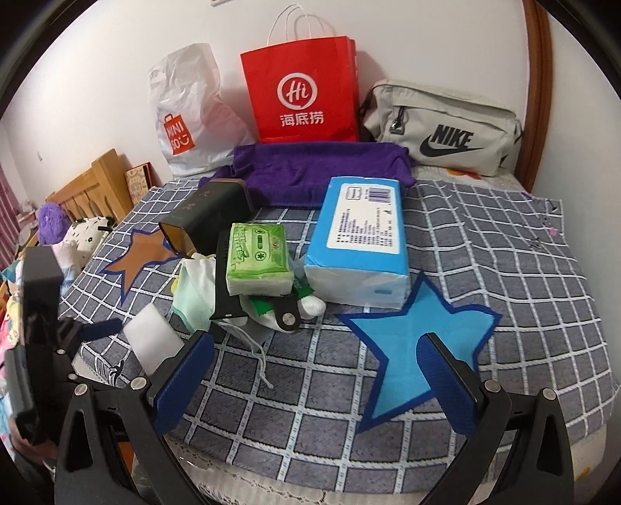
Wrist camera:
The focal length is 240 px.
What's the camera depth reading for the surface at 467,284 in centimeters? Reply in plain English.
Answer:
Somewhere near 21.7 cm.
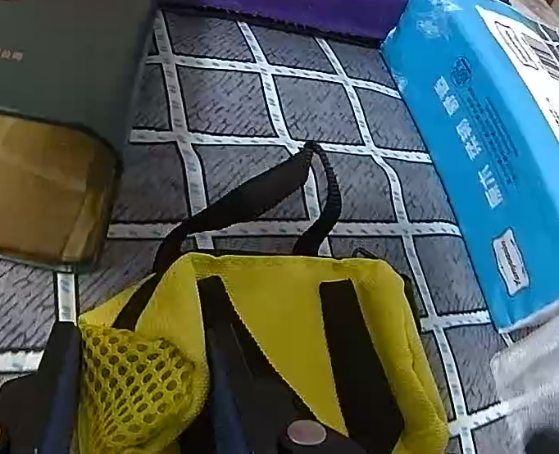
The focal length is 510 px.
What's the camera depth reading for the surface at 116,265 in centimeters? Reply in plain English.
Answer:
Somewhere near 13.9 cm.
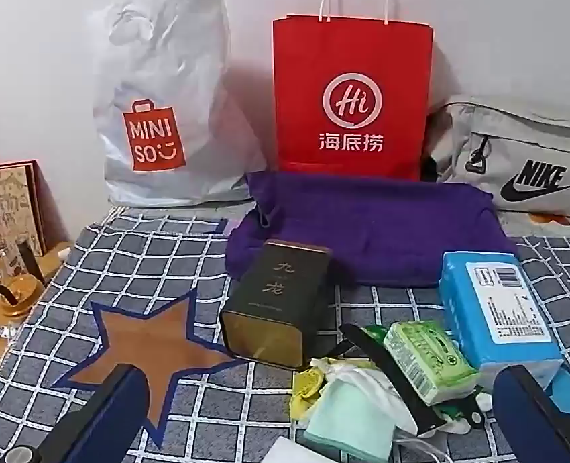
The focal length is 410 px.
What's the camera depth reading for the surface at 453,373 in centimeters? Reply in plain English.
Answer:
Somewhere near 28.3 cm.
